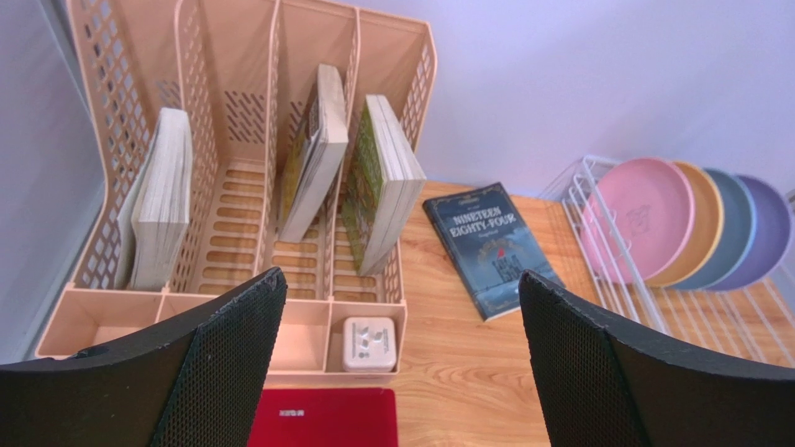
Operator: Left or right: which way must the jaws travel to line up with the small white adapter? Return JSON.
Robot: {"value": "left"}
Operator: How far must I push the gripper forward so the fingertips line up with the small white adapter, in metres? Roughly is fine. Return JSON.
Robot: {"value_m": 0.12}
